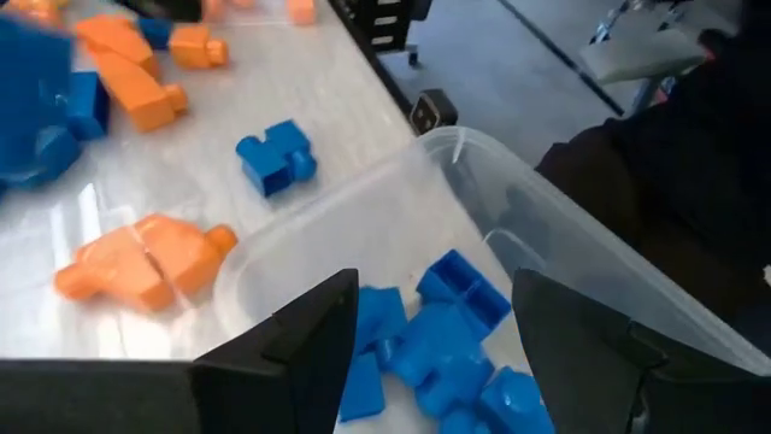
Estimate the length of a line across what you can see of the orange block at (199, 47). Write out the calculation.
Actual span ≈ 6.1 cm
Endpoints: (169, 47), (227, 47)
Apparent span = 227 − 169 = 58 px
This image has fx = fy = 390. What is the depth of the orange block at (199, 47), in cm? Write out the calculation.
Distance = focal length × actual span ÷ apparent span = 390 × 6.1 ÷ 58 = 41.0 cm
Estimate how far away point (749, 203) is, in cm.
57.7
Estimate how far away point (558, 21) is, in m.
2.34
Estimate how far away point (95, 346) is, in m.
0.28
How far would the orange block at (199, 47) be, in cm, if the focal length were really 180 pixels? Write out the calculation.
Distance = focal length × actual span ÷ apparent span = 180 × 6.1 ÷ 58 = 18.9 cm
